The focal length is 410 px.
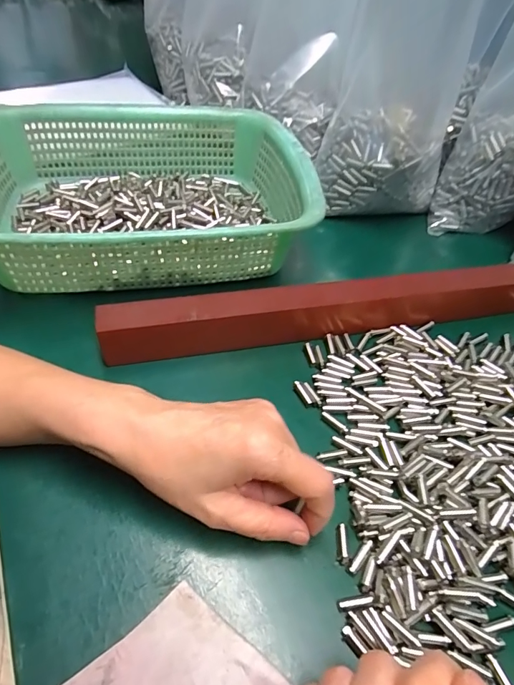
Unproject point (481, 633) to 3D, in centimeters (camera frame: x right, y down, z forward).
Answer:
(11.0, 14.3, 19.6)

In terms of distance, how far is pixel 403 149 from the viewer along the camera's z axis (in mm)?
417

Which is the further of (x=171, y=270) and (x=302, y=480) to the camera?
(x=171, y=270)

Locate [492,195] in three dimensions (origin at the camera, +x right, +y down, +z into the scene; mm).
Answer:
(240, -149, 434)

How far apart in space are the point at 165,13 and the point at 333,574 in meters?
0.767

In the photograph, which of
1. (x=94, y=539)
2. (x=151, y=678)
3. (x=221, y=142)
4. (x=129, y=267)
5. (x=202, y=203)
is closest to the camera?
(x=151, y=678)

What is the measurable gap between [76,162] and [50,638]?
16.95 inches

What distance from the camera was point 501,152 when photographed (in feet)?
1.355

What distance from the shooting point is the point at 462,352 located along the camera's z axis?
33.7 centimetres

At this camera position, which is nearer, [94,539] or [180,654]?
[180,654]

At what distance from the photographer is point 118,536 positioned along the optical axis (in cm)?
22.3

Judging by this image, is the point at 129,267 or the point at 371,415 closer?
the point at 371,415

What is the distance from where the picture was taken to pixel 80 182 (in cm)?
45.4

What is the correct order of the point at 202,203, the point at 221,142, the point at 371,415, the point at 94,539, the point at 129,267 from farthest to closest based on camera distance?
the point at 221,142
the point at 202,203
the point at 129,267
the point at 371,415
the point at 94,539

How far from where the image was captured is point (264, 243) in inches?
13.46

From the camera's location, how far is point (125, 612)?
0.651 ft

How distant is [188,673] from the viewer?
0.596ft

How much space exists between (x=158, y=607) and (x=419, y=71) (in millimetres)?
512

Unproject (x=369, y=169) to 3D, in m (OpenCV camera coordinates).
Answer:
(0.112, -0.171, 0.425)

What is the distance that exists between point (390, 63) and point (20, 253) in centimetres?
39.1

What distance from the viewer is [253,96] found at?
0.465 meters

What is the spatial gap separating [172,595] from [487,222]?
0.467 meters
